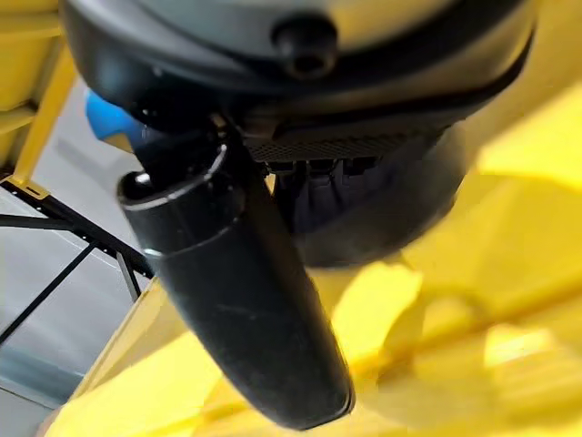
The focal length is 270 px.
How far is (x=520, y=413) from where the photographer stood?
0.092 meters

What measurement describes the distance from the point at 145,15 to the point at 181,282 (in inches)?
1.83

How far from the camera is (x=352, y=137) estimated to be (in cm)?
6.4

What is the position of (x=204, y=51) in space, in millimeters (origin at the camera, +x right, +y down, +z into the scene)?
(-14, -28, 45)

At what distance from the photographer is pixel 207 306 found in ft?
0.197

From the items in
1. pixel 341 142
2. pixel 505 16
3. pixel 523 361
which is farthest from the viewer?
pixel 523 361

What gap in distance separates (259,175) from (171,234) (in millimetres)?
22

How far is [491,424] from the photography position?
9.5cm

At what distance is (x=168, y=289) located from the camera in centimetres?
6.0

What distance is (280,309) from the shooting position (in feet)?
0.209

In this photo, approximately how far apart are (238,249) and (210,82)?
0.101ft

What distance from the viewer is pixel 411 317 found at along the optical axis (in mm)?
124

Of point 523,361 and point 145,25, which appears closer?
point 145,25

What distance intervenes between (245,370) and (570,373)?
4.17 inches

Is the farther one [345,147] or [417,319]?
[417,319]

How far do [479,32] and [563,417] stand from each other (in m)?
0.116

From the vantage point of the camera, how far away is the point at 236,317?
0.204ft

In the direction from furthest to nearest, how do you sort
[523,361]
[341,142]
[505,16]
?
[523,361], [341,142], [505,16]

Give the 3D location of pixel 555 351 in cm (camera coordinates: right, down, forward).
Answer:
(8.9, 4.2, 9.1)

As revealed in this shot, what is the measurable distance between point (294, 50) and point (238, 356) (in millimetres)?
67

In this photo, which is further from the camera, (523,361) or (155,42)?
(523,361)

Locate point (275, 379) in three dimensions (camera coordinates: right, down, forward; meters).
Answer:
(-0.004, 0.041, 0.075)

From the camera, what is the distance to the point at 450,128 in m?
0.185
